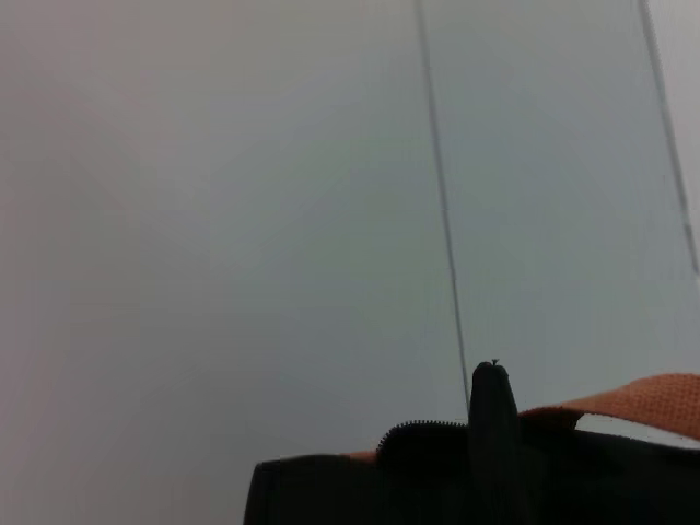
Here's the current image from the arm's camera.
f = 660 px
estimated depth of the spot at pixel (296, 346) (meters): 0.46
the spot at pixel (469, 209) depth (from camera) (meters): 0.58
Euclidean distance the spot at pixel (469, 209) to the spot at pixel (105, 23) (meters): 0.32
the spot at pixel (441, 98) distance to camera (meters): 0.58
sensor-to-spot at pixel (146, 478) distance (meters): 0.40
